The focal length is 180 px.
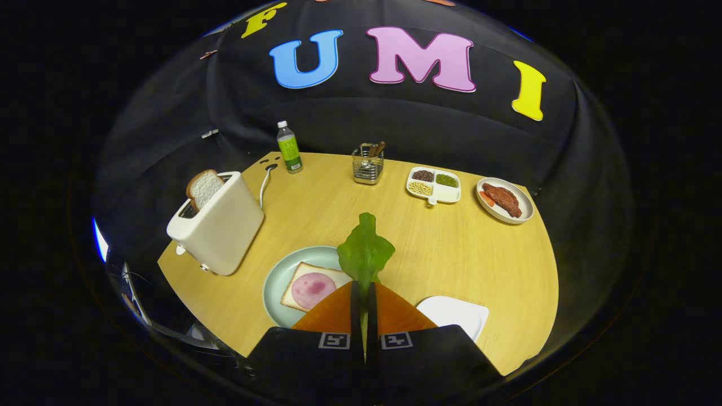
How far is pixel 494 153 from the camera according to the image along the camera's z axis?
565 mm

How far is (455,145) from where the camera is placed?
0.597 meters

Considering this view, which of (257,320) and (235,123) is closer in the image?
(257,320)

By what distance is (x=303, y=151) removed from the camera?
2.635ft

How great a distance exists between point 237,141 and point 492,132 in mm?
1230

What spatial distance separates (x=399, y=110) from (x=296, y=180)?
1.510 feet

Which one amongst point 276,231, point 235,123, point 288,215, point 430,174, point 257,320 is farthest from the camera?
point 235,123

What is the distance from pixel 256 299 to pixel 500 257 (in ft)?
1.735

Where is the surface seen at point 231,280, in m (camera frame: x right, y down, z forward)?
(-0.308, 0.183, 0.310)

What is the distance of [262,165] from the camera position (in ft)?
2.372

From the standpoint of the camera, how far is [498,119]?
457 mm

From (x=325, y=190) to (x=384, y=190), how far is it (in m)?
0.177

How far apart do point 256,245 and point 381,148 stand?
16.11 inches

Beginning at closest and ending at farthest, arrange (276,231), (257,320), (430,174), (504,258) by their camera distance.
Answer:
(257,320) → (504,258) → (276,231) → (430,174)

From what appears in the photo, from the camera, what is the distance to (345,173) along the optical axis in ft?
2.019

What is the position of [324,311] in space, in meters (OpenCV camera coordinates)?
(-0.025, 0.070, 0.095)

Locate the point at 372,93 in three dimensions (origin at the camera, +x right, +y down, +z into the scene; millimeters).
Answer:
(23, -472, 528)

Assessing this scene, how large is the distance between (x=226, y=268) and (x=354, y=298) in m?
0.351

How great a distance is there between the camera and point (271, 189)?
1.861ft

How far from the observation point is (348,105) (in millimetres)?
582

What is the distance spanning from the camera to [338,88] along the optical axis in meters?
0.532

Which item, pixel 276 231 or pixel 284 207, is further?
pixel 284 207
